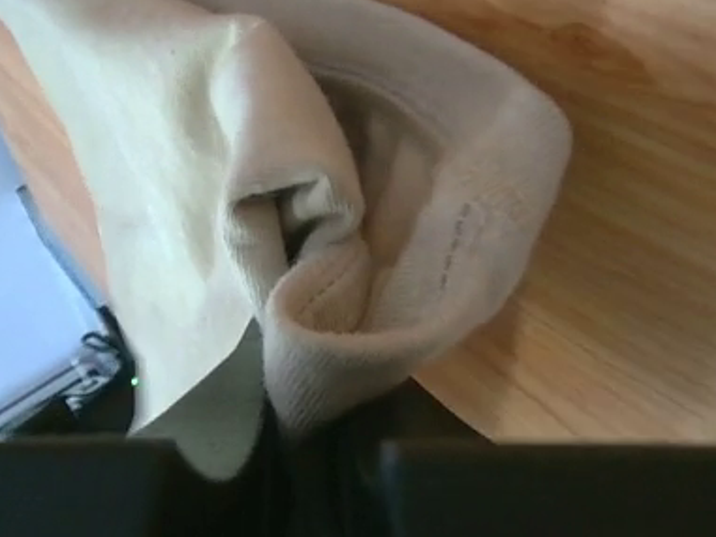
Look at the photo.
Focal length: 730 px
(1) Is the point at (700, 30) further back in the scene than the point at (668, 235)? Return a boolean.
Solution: False
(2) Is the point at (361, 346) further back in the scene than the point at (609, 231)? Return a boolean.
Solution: False
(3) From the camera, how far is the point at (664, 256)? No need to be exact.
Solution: 11 cm.
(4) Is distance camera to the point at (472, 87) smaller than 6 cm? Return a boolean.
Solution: False
